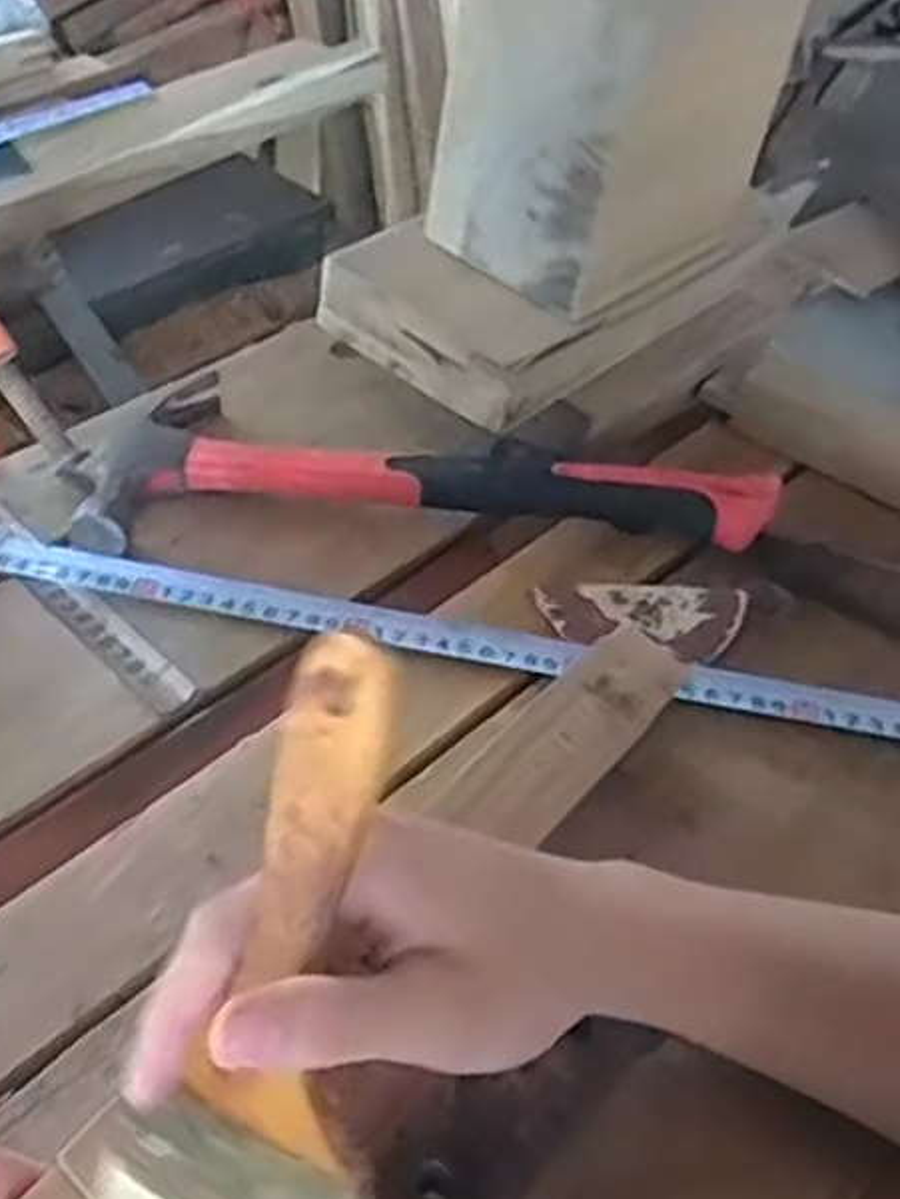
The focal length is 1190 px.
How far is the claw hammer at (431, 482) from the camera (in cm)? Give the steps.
Edges: (88, 482), (779, 478)
Actual size across the line of sight ≈ 34.2 cm
Apparent size = √((779 - 88)² + (482 - 478)²) = 691 px
Distance from the camera = focal length × actual size / apparent size = 1190 × 34.2 / 691 = 58.9 cm
